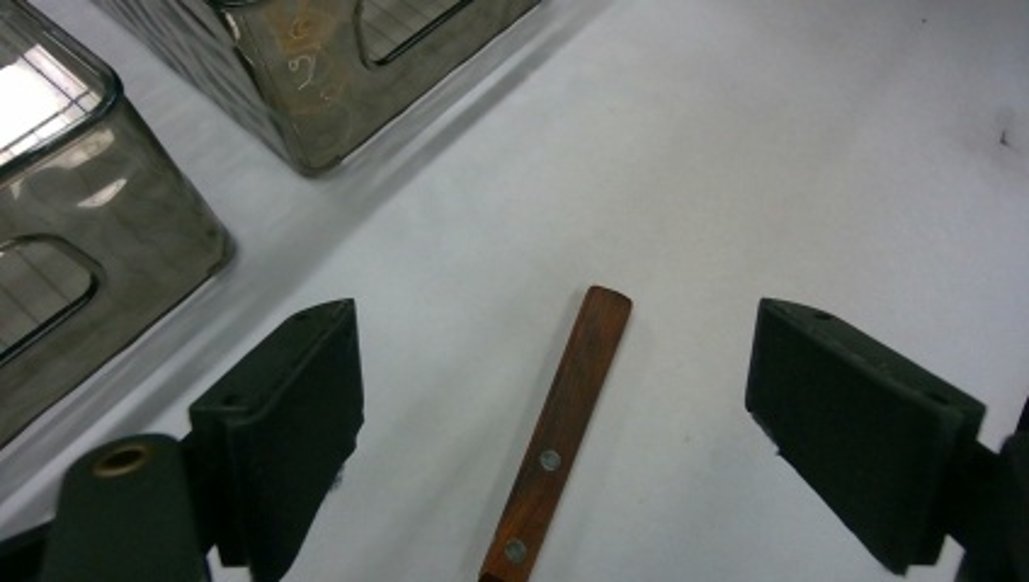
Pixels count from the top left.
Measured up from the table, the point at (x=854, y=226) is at 0.0 inches.
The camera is 6.8 inches above the table.
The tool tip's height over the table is 2.6 inches.
